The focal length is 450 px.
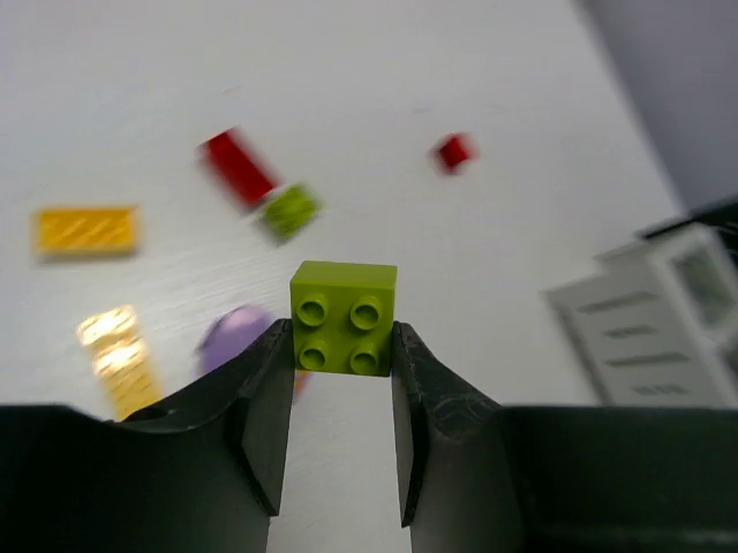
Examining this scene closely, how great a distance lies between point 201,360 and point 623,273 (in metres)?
0.380

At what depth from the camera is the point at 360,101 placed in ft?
1.607

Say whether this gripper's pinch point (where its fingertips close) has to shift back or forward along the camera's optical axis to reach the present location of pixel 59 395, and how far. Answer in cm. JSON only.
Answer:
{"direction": "forward", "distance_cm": 15.9}

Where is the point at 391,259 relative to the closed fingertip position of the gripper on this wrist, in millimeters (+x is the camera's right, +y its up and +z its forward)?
(36, 38, 301)

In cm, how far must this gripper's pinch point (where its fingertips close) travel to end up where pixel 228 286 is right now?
25.1

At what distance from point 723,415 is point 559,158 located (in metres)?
0.645

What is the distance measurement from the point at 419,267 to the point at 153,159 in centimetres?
26.4

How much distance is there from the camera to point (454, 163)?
1.616ft

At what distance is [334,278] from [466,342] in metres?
0.347

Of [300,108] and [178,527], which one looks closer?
[178,527]

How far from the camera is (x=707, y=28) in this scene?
0.617 meters

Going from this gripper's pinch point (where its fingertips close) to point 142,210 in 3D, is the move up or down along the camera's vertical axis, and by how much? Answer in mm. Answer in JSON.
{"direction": "up", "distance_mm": 74}

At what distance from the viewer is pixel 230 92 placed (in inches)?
16.81

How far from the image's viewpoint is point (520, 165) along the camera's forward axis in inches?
22.41

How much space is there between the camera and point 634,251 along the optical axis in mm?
565

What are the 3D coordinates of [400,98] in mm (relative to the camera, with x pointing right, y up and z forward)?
(46, 209, 515)

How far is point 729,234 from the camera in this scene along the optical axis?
1.510 ft

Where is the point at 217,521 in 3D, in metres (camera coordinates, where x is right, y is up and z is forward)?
(-0.023, -0.038, 0.071)

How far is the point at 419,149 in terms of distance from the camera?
0.506 meters

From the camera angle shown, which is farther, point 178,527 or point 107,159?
point 107,159

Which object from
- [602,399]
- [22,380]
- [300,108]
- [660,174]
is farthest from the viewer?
[660,174]

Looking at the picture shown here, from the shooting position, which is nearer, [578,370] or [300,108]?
[300,108]

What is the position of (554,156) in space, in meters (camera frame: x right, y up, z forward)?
(0.259, 0.167, 0.602)

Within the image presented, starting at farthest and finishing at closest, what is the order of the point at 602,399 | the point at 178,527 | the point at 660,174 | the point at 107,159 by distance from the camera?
the point at 660,174
the point at 602,399
the point at 107,159
the point at 178,527

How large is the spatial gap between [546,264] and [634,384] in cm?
16.1

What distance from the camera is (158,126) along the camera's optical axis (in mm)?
389

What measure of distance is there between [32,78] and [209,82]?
0.138 m
